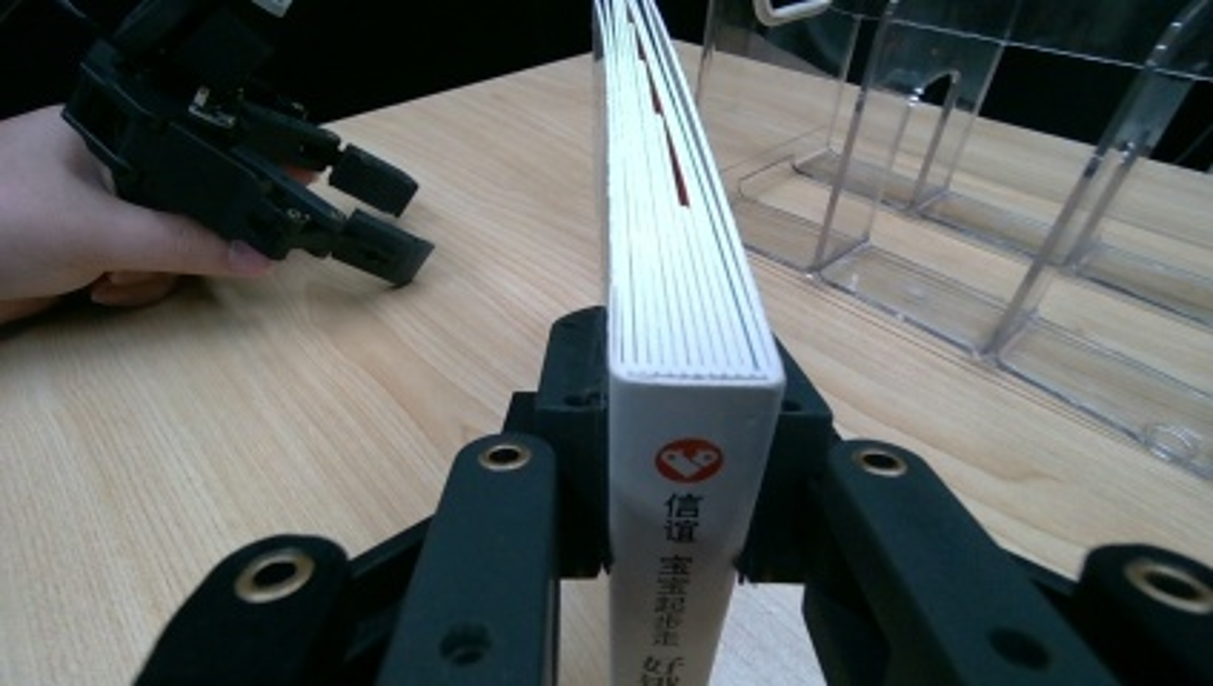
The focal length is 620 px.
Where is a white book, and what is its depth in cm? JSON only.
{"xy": [693, 355], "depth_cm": 6.4}
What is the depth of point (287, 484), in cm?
20.3
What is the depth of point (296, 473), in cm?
20.7
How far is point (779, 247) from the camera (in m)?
0.314
